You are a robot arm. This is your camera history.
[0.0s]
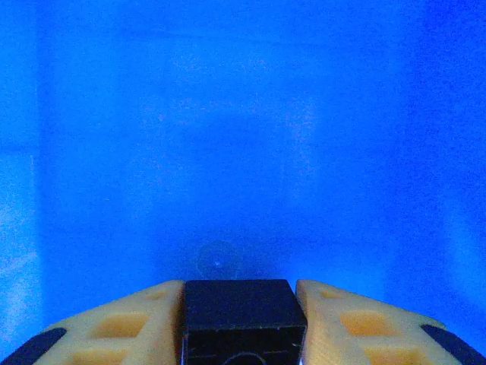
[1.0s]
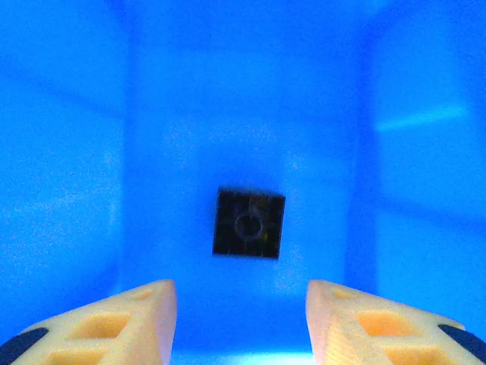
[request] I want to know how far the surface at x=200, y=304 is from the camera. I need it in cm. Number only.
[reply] 16.6
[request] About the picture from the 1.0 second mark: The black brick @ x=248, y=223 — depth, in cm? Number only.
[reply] 14.1
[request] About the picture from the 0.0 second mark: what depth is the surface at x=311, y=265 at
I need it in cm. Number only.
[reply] 10.9
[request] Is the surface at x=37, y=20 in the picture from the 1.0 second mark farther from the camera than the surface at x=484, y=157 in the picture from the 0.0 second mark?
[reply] no
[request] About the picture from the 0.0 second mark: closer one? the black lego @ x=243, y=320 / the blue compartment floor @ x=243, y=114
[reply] black lego
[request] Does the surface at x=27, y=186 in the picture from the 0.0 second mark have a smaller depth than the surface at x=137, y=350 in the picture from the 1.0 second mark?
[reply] no
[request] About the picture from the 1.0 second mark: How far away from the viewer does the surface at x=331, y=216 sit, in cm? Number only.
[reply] 16.5
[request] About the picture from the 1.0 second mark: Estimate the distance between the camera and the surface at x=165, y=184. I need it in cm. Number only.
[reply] 16.0
